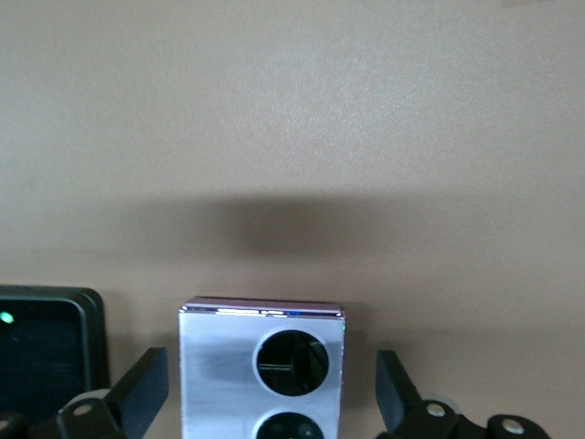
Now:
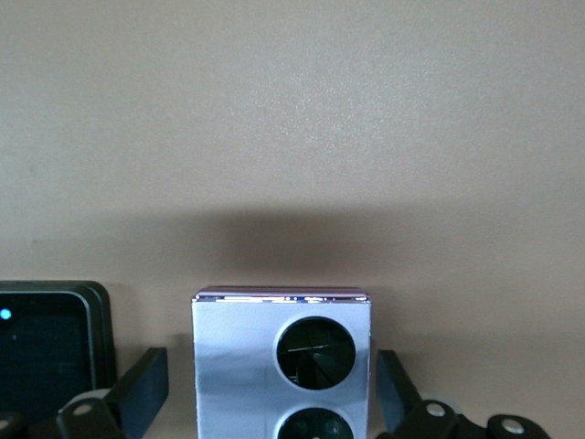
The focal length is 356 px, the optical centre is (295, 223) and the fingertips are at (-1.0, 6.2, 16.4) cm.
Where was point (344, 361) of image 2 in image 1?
[318, 371]
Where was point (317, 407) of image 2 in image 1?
[292, 412]
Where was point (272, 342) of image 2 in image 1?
[252, 352]
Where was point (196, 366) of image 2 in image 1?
[182, 371]
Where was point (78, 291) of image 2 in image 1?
[73, 298]
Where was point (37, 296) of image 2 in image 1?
[35, 303]
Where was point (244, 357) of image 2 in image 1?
[226, 364]
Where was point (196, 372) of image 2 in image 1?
[181, 377]
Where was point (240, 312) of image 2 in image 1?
[224, 323]
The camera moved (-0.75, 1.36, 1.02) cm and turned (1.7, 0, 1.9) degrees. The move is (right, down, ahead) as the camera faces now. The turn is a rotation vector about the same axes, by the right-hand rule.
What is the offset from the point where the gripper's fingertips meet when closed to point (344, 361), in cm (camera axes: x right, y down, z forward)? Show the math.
In image 1: (318, 371)
Lens distortion: small
Without the rotation = (318, 371) rotated by (-1.7, 0, -1.9) degrees = (323, 383)
Disparity in y = 383 - 361 = 22 px
Pixels from centre = 383 - 223 = 160 px
Depth = (focal length · move down - pixels from centre · move ahead) / disparity = (356 · 1.36 - 160 · 1.02) / 22 = (484.16 - 163.2) / 22 = 320.96 / 22 = 14.6 cm
Right of the camera = (x - centre x) · depth / focal length = (344 - 295) · 14.6 / 356 = 2.0 cm
Down from the camera = (y - centre y) · depth / focal length = (361 - 223) · 14.6 / 356 = 5.7 cm
From the fingertips = (right, down, depth) - fingertips = (2.0, 5.7, 14.6) - (-1.0, 6.2, 16.4) = (3.0, -0.5, -1.8) cm
If I closed now, would that point be between the fingertips? maybe
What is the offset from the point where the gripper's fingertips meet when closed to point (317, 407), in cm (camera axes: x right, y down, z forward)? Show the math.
In image 1: (292, 412)
Lens distortion: small
Without the rotation = (292, 412) rotated by (-1.7, 0, -1.9) degrees = (298, 426)
Disparity in x = 298 - 317 = -19 px
Pixels from centre = 298 - 295 = 3 px
Depth = (focal length · move right - pixels from centre · move ahead) / disparity = (356 · (-0.75) - 3 · 1.02) / (-19) = (-267 - 3.06) / (-19) = -270.06 / (-19) = 14.2 cm
Right of the camera = (x - centre x) · depth / focal length = (317 - 295) · 14.2 / 356 = 0.9 cm
Down from the camera = (y - centre y) · depth / focal length = (407 - 223) · 14.2 / 356 = 7.3 cm
From the fingertips = (right, down, depth) - fingertips = (0.9, 7.3, 14.2) - (-1.0, 6.2, 16.4) = (1.9, 1.1, -2.2) cm
If I closed now, would that point be between the fingertips? maybe
